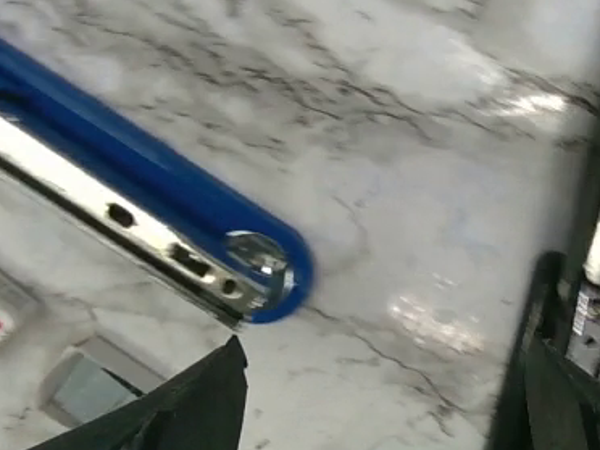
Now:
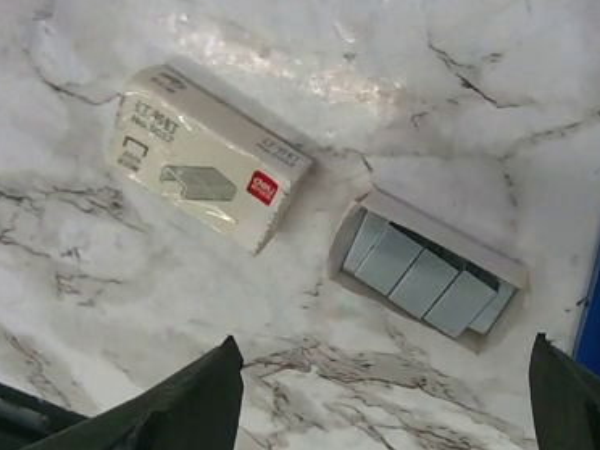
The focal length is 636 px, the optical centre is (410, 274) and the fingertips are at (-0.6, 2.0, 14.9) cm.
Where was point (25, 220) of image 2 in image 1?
out of view
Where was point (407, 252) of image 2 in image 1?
[114, 393]
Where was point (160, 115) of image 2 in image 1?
out of view
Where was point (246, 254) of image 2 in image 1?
out of view
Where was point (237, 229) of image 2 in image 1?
out of view
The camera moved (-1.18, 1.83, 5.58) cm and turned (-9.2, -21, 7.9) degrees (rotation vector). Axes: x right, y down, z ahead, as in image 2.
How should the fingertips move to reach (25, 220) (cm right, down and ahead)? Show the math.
Same point in image 1: out of view, so can't triangulate
Depth ≈ 22.9 cm
Right of the camera ≈ -14.1 cm
Down from the camera ≈ -2.0 cm
Offset = (right, down, depth) − fingertips = (-14.1, -2.0, 22.9) − (-0.6, 2.0, 14.9) = (-13.5, -4.0, 8.0) cm
Between the fingers? no
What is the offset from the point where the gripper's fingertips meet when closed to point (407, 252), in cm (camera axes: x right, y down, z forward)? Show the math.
Same point in image 1: (114, 393)
Lens distortion: small
Without the rotation = (114, 393) rotated by (9.2, 21, -7.9) degrees = (379, 303)
Shift in y = 303 − 252 = 51 px
Pixels from centre = 303 − 274 = 29 px
Depth = (focal length × move down − pixels from centre × move ahead) ÷ shift = (636 × 1.83 − 29 × 5.58) ÷ 51 = (1163.88 − 161.82) ÷ 51 = 1002.06 ÷ 51 = 19.6 cm
Right of the camera = (x − centre x) × depth ÷ focal length = (407 − 410) × 19.6 ÷ 636 = -0.1 cm
Down from the camera = (y − centre y) × depth ÷ focal length = (252 − 274) × 19.6 ÷ 636 = -0.7 cm
Offset = (right, down, depth) − fingertips = (-0.1, -0.7, 19.6) − (-0.6, 2.0, 14.9) = (0.5, -2.7, 4.7) cm
Between the fingers? no
